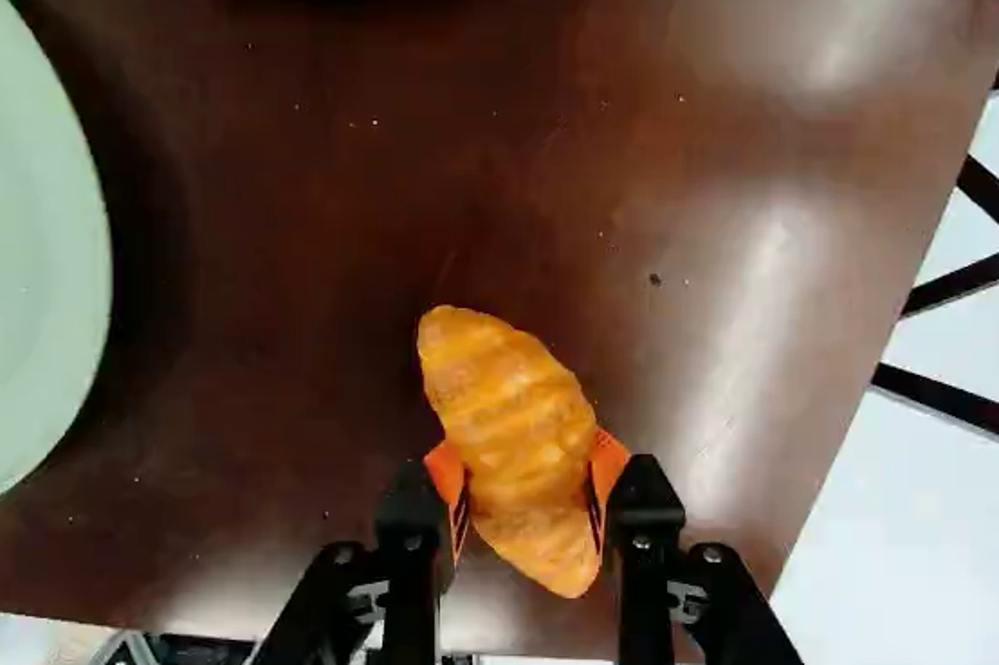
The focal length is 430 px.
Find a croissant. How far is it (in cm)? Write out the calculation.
Location: (518, 419)
Opposite edges: (465, 466), (596, 420)
Size in the image = √((596 - 465)² + (466 - 420)²) = 139 px
True size ≈ 5.2 cm
Depth = focal length × true size / size in the image = 430 × 5.2 / 139 = 16.1 cm
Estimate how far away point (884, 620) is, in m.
1.413
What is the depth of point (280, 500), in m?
0.213
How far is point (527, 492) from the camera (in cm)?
15.3
